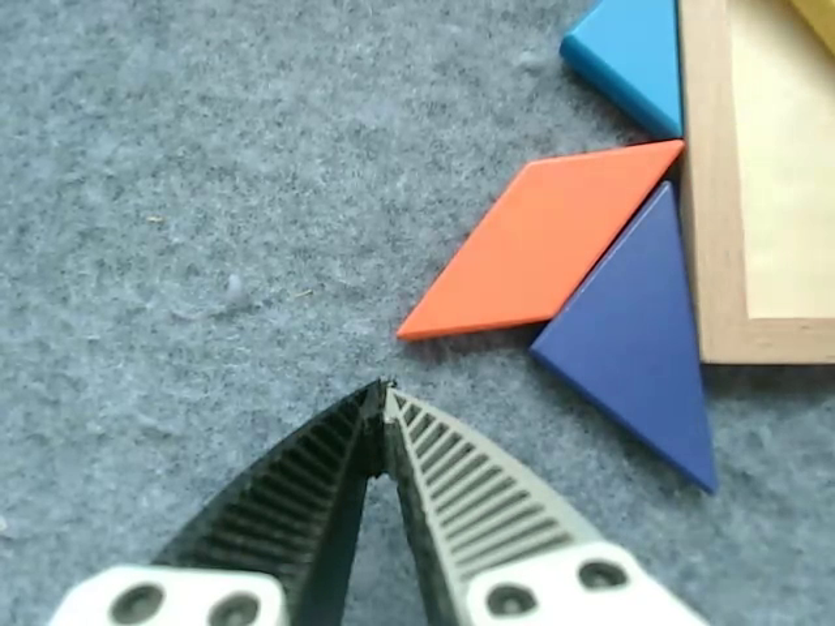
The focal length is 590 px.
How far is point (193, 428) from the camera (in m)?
0.140
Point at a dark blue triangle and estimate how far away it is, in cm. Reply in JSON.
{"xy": [638, 344], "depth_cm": 12.2}
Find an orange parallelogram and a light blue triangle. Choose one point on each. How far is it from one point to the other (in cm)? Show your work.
Orange parallelogram: pixel (542, 243), depth ≈ 12.6 cm
Light blue triangle: pixel (636, 58), depth ≈ 12.8 cm
Offset in the image plane ≈ 4.5 cm
Depth offset = 12.8 - 12.6 = 0.2 cm
Distance = √(offset in the image plane² + depth offset²) = √(4.5² + 0.2²) = 4.5 cm
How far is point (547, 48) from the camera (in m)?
0.140
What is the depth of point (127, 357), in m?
0.145
